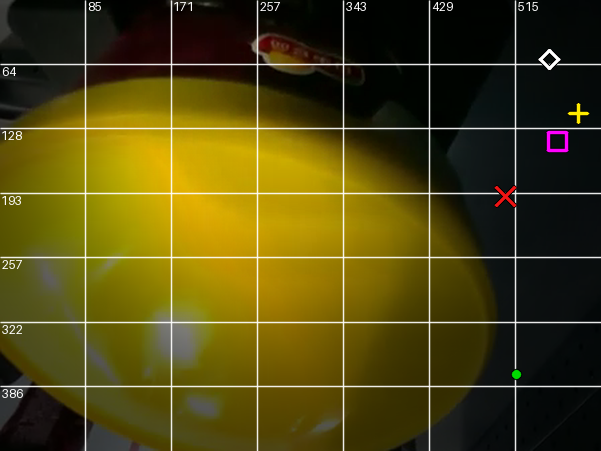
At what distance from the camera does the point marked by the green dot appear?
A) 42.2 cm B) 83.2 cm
A)
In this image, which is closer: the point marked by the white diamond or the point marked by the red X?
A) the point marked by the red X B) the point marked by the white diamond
B)
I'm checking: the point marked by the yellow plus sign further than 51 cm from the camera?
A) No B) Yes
A)
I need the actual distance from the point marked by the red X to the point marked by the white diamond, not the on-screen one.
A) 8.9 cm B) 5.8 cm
A)
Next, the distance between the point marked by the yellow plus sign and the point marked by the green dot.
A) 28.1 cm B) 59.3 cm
A)
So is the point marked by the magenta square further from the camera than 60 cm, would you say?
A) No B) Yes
A)
